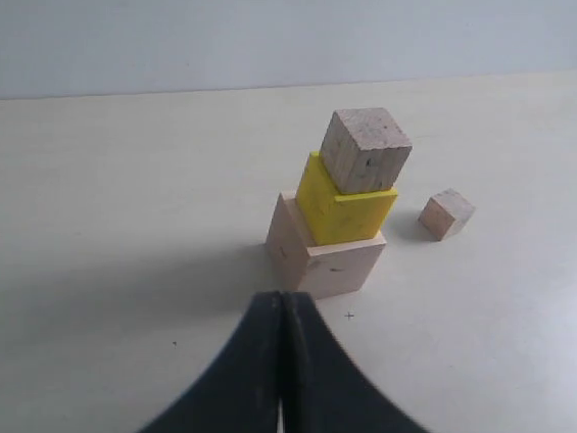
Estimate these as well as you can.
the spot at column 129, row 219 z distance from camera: 52.1 cm
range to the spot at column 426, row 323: 51.0 cm
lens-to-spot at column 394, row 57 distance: 78.0 cm
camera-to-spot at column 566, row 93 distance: 90.3 cm
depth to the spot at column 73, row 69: 60.5 cm
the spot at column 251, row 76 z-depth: 70.8 cm
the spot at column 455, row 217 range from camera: 56.8 cm
